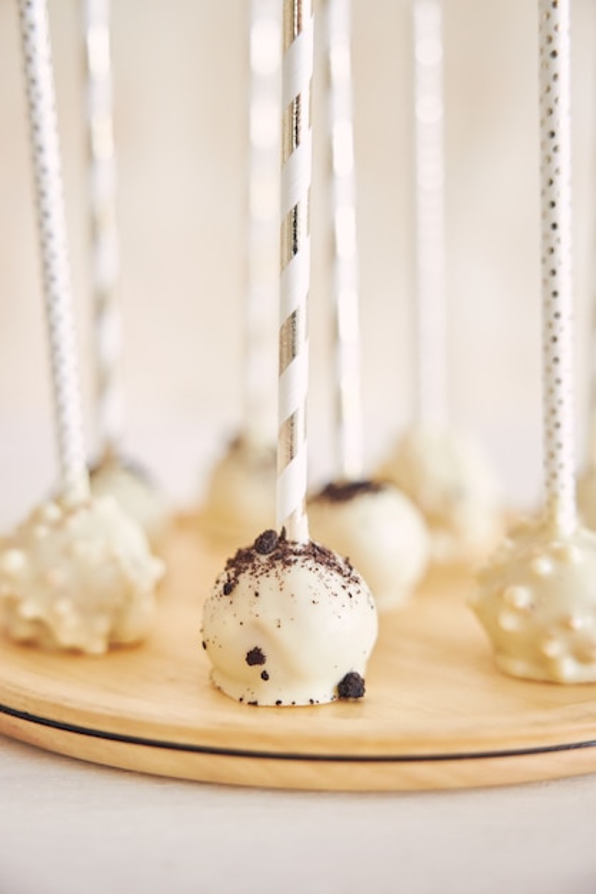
Input: Could a parallel gripper set to 54 mm close around the round cake ball at (289, 624)?
Output: yes
Input: Is the round cake ball at (289, 624) farther from the camera than the blurred cake pop at (449, 490), or is it the other way around?
Output: the blurred cake pop
